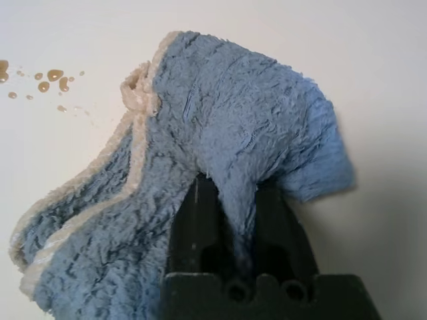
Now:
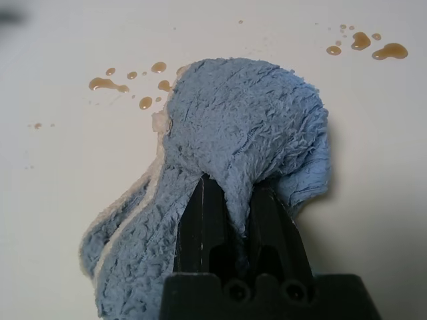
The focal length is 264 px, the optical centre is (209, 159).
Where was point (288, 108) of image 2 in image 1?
moved
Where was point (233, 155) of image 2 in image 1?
moved
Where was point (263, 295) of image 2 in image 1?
on the gripper
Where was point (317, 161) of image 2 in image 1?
moved
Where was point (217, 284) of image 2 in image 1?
on the gripper
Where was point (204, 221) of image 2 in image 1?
on the gripper
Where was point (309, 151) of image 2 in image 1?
moved
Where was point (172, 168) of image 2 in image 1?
moved
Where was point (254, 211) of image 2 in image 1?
on the gripper
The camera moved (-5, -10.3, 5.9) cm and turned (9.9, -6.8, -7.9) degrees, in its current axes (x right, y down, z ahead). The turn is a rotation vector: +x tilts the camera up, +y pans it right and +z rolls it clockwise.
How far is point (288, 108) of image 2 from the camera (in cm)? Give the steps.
In image 1: it moved, so can't triangulate
Depth by eye: about 10.8 cm
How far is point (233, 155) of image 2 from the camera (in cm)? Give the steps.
In image 1: it moved, so can't triangulate
Depth by eye: about 10.2 cm
